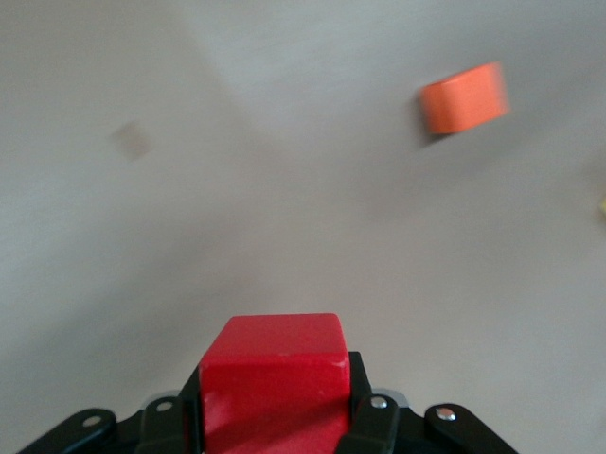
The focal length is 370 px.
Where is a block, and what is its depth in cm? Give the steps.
Location: (275, 371)
Edges: (201, 384), (349, 384)
Size in the image = 349 - 201 = 148 px
Actual size ~ 4.8 cm
Depth = focal length * actual size / size in the image = 370 * 4.8 / 148 = 12.0 cm
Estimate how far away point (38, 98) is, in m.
0.31
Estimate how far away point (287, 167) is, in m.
0.37
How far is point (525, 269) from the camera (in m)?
0.45
